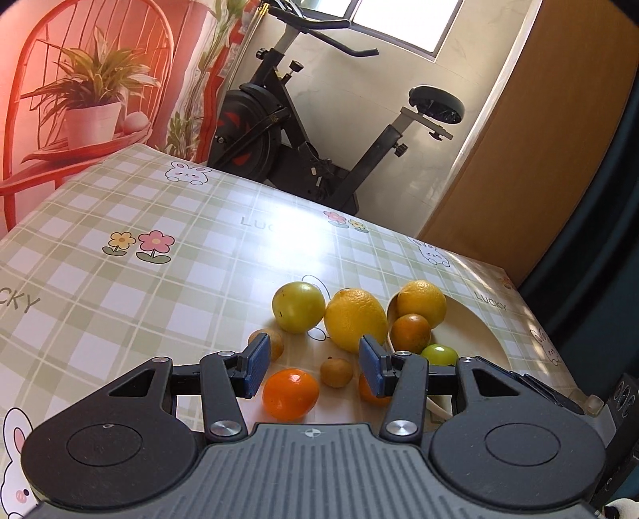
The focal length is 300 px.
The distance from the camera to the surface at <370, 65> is 108.0 cm.
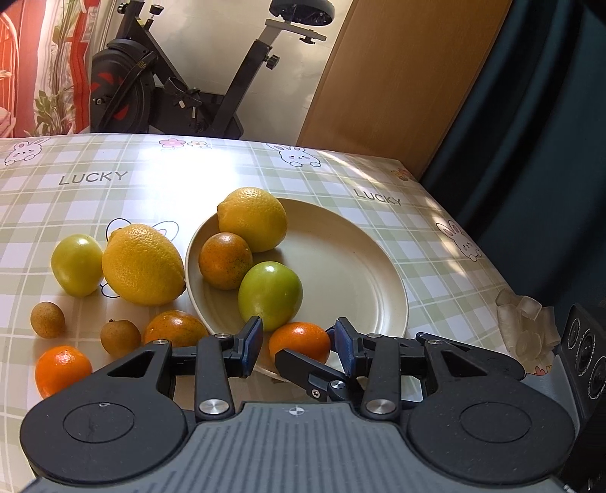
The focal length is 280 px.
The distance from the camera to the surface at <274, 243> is 24.4 cm.
